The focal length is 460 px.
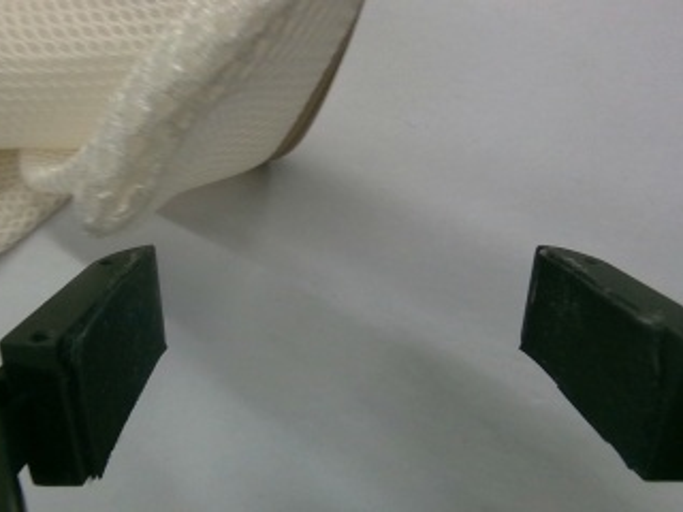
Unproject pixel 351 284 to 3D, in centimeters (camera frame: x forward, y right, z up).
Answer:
(15.7, 0.3, -1.0)

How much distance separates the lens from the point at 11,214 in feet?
0.58

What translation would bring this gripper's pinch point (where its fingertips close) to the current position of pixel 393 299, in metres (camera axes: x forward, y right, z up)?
(0.040, 0.014, -0.006)

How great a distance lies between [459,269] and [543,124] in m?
0.07

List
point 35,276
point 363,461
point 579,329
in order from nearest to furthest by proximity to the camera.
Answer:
1. point 579,329
2. point 363,461
3. point 35,276

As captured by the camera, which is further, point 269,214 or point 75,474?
point 269,214

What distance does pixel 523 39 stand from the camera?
8.27 inches

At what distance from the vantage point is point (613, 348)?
8.0 centimetres

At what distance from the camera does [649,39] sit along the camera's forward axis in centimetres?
20.2

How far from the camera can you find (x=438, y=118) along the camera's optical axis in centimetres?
19.1

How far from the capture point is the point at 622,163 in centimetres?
17.1

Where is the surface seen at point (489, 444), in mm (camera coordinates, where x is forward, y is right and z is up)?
(127, 40, -51)

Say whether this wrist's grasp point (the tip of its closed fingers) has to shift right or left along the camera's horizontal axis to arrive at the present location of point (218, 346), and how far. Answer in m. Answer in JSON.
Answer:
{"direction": "left", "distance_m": 0.043}

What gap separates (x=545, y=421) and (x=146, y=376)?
10.3 cm

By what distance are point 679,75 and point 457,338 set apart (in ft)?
0.48

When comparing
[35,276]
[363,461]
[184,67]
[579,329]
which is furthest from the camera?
[35,276]

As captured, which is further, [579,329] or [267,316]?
[267,316]

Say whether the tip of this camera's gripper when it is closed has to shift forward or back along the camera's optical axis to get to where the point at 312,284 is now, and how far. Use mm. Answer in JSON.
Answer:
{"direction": "forward", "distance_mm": 46}

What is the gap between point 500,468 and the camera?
123mm

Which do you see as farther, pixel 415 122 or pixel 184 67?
pixel 415 122

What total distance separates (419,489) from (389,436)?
0.01 m

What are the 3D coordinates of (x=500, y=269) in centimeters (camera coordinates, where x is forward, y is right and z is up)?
(15.4, 5.2, -0.5)

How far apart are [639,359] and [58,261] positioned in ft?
0.61

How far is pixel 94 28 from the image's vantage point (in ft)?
0.41

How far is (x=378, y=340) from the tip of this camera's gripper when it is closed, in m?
0.04

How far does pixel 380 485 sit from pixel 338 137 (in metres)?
0.13

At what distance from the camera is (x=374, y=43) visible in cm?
21.8
